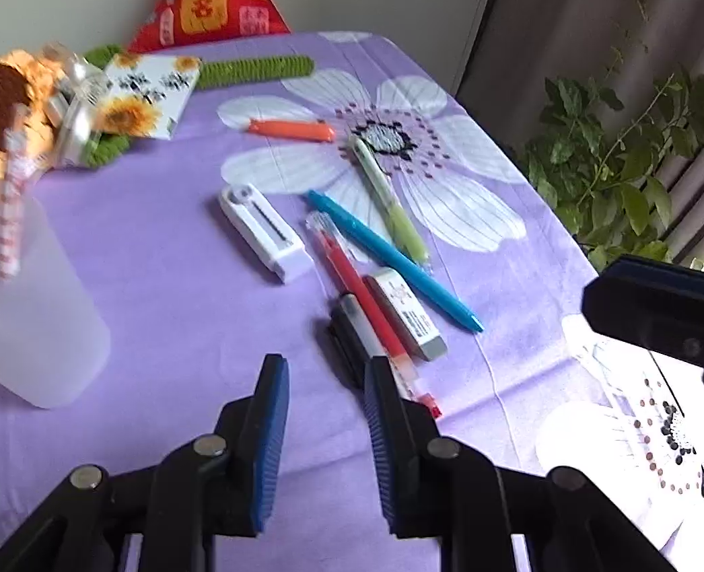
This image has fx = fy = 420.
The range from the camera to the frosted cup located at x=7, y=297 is 11 centimeters.
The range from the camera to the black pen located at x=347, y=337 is 21 centimeters.
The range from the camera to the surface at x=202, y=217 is 25 centimeters.
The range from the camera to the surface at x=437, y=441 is 8 centimeters.
